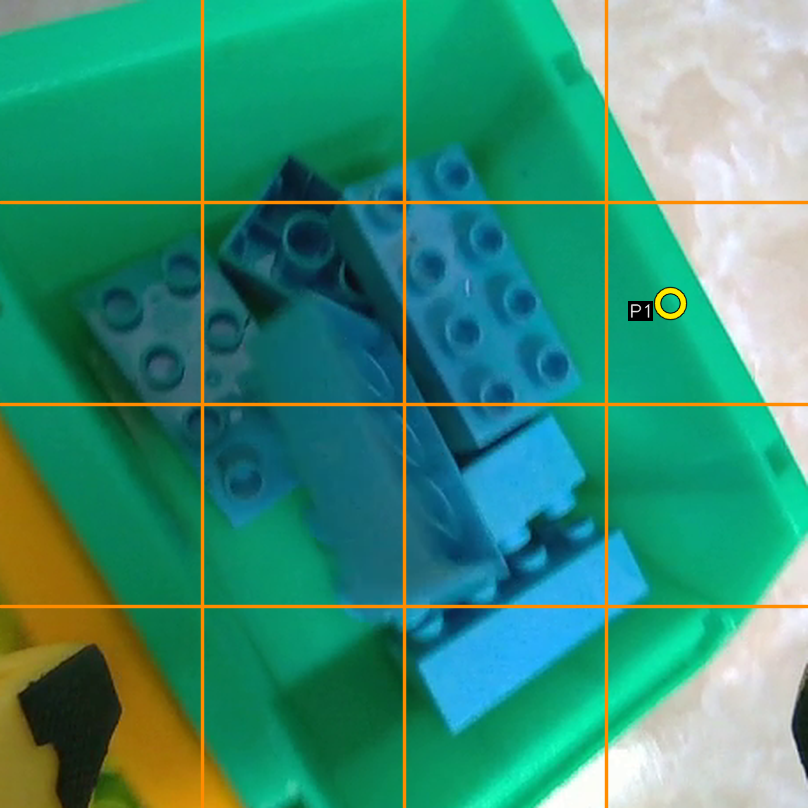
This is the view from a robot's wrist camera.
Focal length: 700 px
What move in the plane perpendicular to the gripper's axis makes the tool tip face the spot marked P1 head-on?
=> right: 4.4 cm / up: 3.4 cm
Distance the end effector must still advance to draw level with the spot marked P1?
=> 6.7 cm
